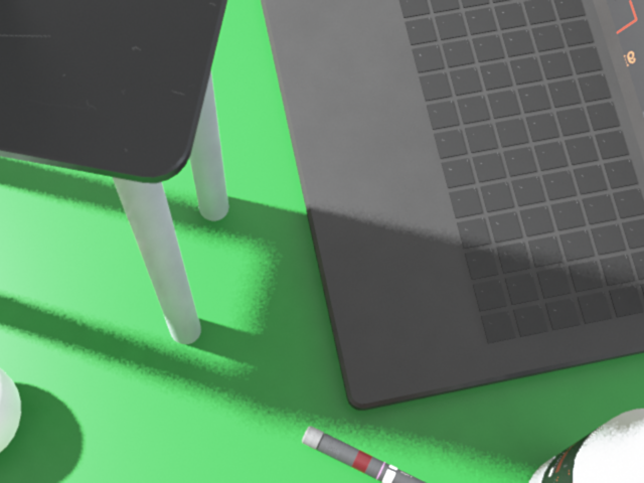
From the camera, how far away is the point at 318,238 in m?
0.67

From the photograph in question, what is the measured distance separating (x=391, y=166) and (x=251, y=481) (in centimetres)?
19.8

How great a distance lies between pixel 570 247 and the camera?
2.219 ft

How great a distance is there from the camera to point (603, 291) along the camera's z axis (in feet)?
2.20

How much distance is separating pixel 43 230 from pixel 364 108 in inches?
7.93

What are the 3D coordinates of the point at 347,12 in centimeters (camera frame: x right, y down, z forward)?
(1.6, -14.1, 72.1)

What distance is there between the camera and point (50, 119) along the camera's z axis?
0.42 metres

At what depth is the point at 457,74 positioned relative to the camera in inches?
27.91

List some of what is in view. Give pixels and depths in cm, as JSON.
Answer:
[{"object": "laptop", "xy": [525, 180], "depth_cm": 68.8}]

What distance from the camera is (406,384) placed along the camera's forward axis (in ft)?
2.13

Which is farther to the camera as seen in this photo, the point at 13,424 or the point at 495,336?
the point at 495,336

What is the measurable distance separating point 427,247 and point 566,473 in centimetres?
17.3

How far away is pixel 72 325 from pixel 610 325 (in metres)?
0.30

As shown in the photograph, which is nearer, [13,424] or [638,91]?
[13,424]

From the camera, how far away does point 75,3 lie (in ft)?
1.43

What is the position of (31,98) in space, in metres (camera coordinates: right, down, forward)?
(-0.104, -0.051, 0.423)

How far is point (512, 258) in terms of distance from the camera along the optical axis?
2.208 ft
